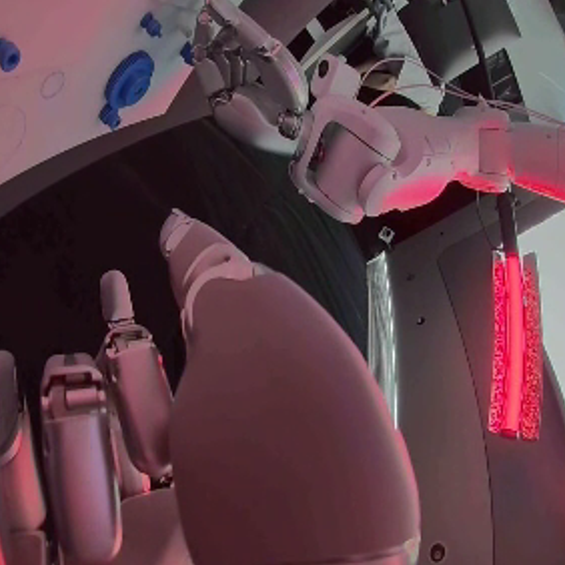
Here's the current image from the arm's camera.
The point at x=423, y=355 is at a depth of 1.82 m.
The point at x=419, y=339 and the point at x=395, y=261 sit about 1.05 m from each other.
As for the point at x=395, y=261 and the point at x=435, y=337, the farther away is the point at x=395, y=261.
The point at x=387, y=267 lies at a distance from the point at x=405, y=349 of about 1.05 m.
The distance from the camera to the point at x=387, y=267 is 2.88 m.
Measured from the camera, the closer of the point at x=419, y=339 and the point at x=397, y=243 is the point at x=419, y=339.
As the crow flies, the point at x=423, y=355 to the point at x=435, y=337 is 0.15 m.
